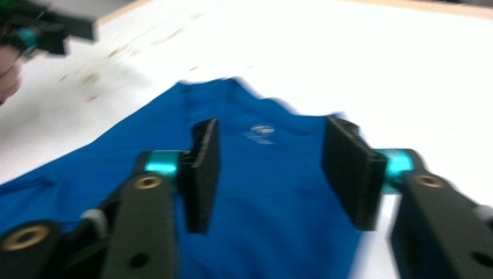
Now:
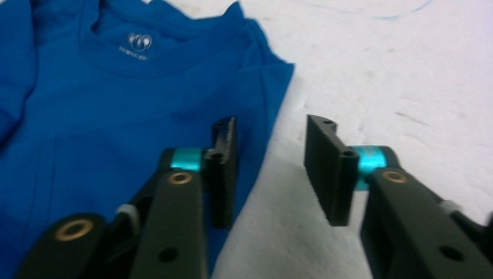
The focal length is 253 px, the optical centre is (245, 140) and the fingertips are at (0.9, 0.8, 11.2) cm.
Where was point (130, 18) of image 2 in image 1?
[251, 111]
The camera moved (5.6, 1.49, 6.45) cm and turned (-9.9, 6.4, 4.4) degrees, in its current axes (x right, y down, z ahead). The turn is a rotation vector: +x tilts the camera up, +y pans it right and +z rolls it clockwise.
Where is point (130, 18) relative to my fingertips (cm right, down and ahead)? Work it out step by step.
Same point in image 1: (251, 111)
Lens distortion: small
Without the rotation = (251, 111) rotated by (9.9, -6.4, -4.4) degrees = (218, 66)
Shift in x = 218 - 130 = 88 px
Pixels from centre = 218 - 245 = -27 px
Depth = (focal length × move right - pixels from centre × move ahead) / shift = (253 × 5.6 - (-27) × 6.45) / 88 = (1416.8 - (-174.15)) / 88 = 1590.95 / 88 = 18.1 cm
Right of the camera = (x - centre x) × depth / focal length = (130 - 245) × 18.1 / 253 = -8.2 cm
Down from the camera = (y - centre y) × depth / focal length = (18 - 140) × 18.1 / 253 = -8.7 cm
From the fingertips = (right, down, depth) - fingertips = (-8.2, -8.7, 18.1) - (0.9, 0.8, 11.2) = (-9.1, -9.5, 6.9) cm
Is that point where the fingertips would close? no
